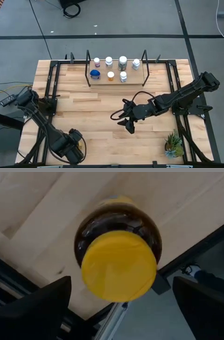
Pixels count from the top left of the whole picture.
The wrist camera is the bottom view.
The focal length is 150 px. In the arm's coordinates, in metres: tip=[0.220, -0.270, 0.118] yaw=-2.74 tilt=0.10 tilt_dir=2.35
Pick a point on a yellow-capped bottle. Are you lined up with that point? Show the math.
Yellow-capped bottle: at (118, 248)
Where the gripper would land: (124, 283)
Error right in the picture: about -0.006 m
Error up in the picture: about 0.032 m
Picture right, in the arm's axes = (cos(yaw), sin(yaw)) = (cos(-2.74), sin(-2.74)) = (-0.920, -0.391)
Picture up, in the arm's axes = (-sin(yaw), cos(yaw)) = (0.391, -0.920)
Move = error right * picture right + error up * picture up = -0.006 * (-0.920, -0.391) + 0.032 * (0.391, -0.920) = (0.018, -0.027) m
Goal = tip + move = (0.220, -0.270) + (0.018, -0.027) = (0.238, -0.297) m
Length of the move = sqrt(0.018^2 + (-0.027)^2) = 0.032 m
Lined up (within 0.02 m)? 0.032 >= 0.02, so no
